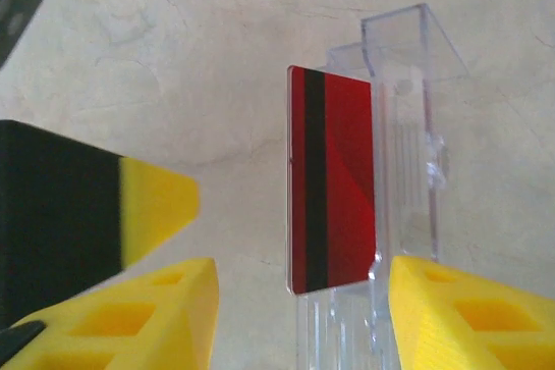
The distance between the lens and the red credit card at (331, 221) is 16.1 cm.
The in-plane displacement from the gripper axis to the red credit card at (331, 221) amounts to 1.3 cm right and 3.3 cm down.
